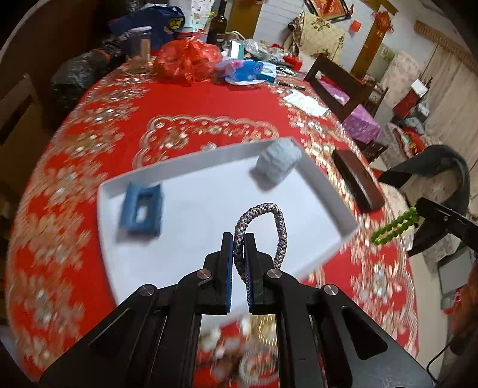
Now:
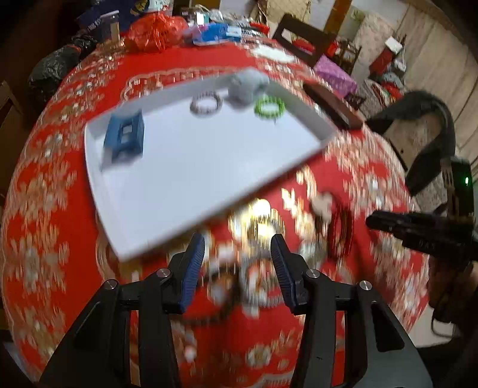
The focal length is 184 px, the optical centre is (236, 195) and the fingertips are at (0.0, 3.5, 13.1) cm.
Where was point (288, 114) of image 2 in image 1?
[316, 199]
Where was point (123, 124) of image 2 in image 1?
[141, 193]
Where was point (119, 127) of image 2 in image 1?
[136, 198]
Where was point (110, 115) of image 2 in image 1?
[127, 180]
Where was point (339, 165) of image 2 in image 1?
[352, 255]
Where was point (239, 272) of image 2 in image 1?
[240, 359]
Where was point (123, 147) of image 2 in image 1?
[139, 228]
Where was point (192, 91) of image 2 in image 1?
[218, 159]
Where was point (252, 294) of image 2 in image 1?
[247, 375]
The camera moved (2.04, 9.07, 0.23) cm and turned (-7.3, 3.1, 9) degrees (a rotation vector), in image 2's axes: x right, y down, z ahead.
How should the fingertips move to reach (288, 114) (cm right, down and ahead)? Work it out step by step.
Match in image 1: (316, 199)
Lens distortion: too large to triangulate
Depth by eye ≈ 30.2 cm
Right of the camera ≈ 9.5 cm
Down from the camera ≈ -14.9 cm
From the fingertips = (right, down, depth) - fingertips = (9.5, -14.9, 30.2) - (0.0, 3.5, 13.1) = (9.5, -18.4, 17.1) cm
Is that point where the fingertips would close? no
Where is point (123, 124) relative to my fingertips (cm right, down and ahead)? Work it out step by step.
Match in image 1: (141, 193)
Lens distortion: too large to triangulate
Depth by eye ≈ 20.2 cm
Right of the camera ≈ -15.3 cm
Down from the camera ≈ -9.7 cm
From the fingertips = (right, down, depth) - fingertips = (-15.3, -9.7, 20.2) - (0.0, 3.5, 13.1) = (-15.3, -13.2, 7.1) cm
Is that point where the fingertips would close? no
